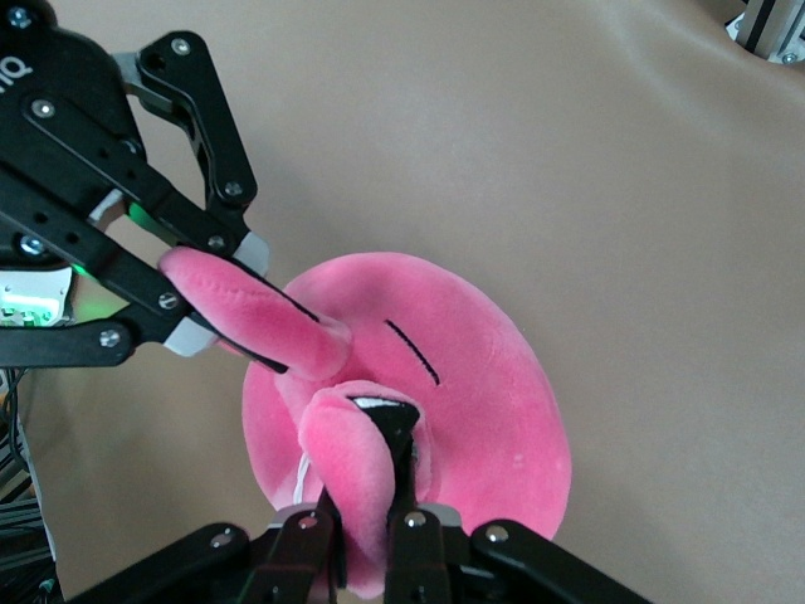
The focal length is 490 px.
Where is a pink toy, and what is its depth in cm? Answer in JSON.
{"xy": [404, 332], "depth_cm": 20.2}
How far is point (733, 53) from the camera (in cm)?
50.1
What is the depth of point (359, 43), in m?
0.698
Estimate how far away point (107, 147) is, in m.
0.144
